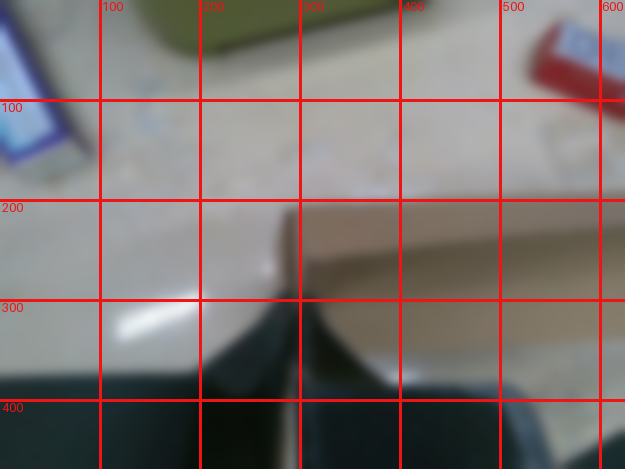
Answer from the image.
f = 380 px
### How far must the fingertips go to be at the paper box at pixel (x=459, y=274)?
2.9 inches

